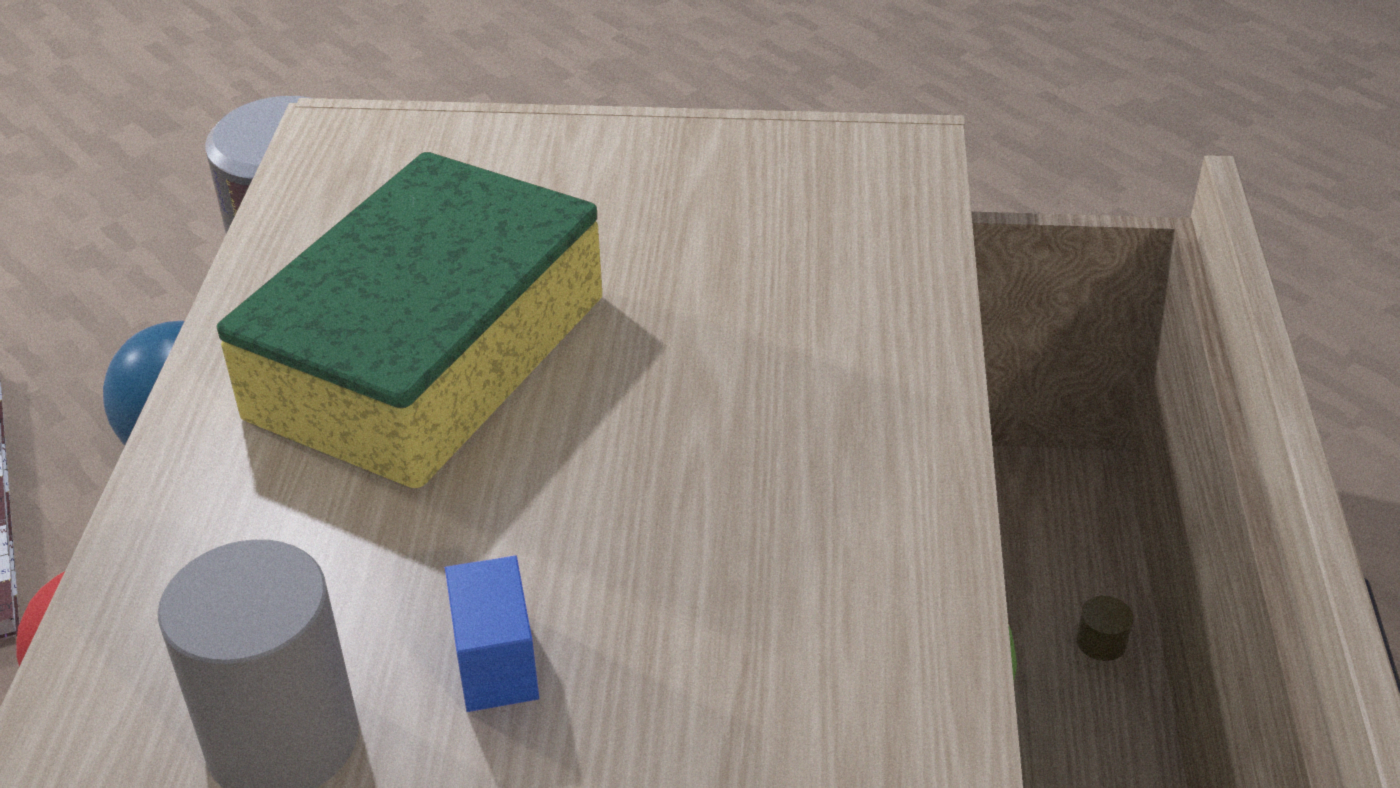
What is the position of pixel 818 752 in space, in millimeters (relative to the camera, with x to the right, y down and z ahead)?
(31, 94, 441)

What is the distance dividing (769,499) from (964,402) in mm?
78

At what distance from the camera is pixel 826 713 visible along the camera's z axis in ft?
1.477

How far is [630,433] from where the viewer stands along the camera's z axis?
535 millimetres

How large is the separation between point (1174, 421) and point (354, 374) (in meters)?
0.337

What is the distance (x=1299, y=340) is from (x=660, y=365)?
41.3cm

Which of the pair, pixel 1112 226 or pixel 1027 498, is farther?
pixel 1027 498

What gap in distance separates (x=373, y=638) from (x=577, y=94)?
1.963 feet

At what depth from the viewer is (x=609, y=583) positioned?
1.596 ft

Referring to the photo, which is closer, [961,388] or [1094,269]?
[961,388]

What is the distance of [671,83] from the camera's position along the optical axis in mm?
1023

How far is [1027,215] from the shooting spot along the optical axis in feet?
2.254

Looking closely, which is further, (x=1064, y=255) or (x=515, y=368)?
(x=1064, y=255)

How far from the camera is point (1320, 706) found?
49.5cm

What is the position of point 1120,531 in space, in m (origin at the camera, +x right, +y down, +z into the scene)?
(0.181, 0.059, 0.722)

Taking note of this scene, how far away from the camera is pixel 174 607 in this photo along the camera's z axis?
40.7 centimetres

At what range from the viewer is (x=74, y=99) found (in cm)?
101.8
